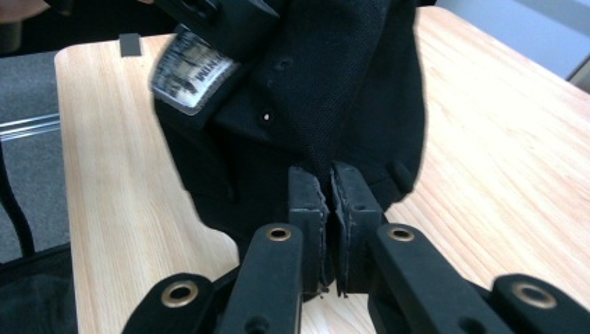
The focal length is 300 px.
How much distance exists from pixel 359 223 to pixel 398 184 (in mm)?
78

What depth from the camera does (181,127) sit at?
0.10 metres

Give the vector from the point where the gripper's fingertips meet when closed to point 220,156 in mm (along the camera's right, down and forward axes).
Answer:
(-37, -13, 5)

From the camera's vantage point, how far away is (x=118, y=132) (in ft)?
0.84

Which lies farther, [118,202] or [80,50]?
[80,50]

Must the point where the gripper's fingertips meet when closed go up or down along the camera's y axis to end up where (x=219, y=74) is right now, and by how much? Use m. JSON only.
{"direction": "up", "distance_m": 0.039}

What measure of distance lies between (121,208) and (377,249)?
0.654ft

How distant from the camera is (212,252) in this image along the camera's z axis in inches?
7.76

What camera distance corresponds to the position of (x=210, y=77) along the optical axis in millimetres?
104

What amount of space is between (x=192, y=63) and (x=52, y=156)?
3.903ft

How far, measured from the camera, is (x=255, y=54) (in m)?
0.10

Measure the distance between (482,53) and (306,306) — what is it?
444 mm

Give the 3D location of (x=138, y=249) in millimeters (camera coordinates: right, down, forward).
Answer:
(-100, 53, 193)

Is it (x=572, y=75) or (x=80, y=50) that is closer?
(x=80, y=50)

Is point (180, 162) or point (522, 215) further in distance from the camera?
point (522, 215)

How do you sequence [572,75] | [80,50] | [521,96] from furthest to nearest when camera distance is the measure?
[572,75] → [521,96] → [80,50]

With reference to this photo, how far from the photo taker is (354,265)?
0.08 meters

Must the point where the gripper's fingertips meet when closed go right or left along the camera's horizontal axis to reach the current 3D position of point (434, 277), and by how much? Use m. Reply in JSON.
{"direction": "right", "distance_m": 0.017}

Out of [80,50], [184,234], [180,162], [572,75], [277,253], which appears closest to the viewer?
[277,253]

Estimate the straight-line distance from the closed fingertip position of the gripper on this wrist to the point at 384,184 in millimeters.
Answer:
44

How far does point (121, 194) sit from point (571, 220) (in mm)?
359

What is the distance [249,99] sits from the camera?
0.10m

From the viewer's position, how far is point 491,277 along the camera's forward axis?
208 mm

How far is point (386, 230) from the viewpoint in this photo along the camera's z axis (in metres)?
0.07

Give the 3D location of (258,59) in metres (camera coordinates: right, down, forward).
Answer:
(-0.011, -0.035, 0.097)

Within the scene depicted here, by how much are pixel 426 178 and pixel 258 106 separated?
0.678 feet

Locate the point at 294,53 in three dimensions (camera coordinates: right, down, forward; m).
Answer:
(0.000, -0.035, 0.093)
